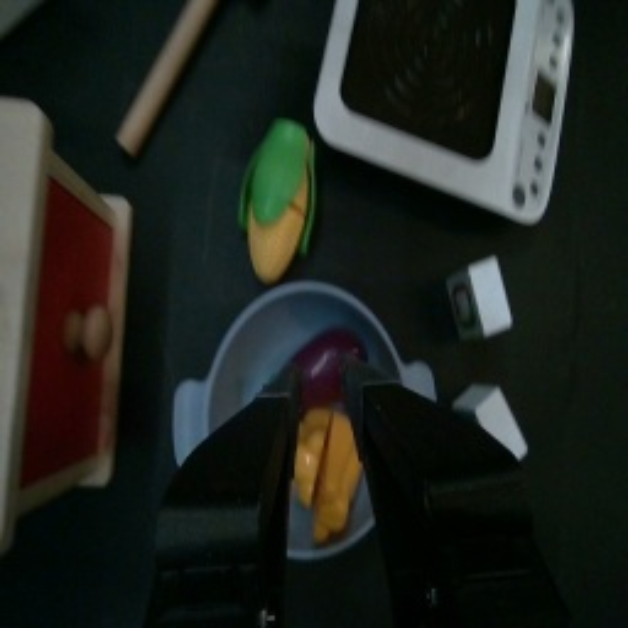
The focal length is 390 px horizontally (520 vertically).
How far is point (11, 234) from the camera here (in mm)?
162

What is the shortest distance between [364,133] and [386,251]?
66 millimetres

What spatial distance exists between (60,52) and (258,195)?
0.18m

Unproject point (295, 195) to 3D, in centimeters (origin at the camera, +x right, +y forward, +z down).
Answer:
(-1.3, 25.5, -6.1)

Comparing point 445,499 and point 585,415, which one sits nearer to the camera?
point 445,499

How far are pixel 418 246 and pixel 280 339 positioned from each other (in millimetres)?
119

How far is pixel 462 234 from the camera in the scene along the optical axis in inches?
11.80

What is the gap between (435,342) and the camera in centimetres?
29.1

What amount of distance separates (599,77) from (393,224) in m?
0.22

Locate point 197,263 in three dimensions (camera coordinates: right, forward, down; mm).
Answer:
(-85, 277, -29)

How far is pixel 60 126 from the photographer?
0.28 metres

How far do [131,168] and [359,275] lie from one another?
0.18 m

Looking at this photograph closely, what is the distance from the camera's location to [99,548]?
10.24 inches

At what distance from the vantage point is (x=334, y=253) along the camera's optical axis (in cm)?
28.8

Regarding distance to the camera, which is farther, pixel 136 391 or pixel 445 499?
pixel 136 391

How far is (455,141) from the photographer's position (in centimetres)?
28.1

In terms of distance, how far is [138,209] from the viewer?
0.28m

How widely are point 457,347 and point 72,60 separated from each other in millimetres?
334

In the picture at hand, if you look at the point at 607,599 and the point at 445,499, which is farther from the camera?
the point at 607,599

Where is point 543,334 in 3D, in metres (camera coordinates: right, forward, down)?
(0.180, 0.301, 0.011)

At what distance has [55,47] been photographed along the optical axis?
28.6 centimetres
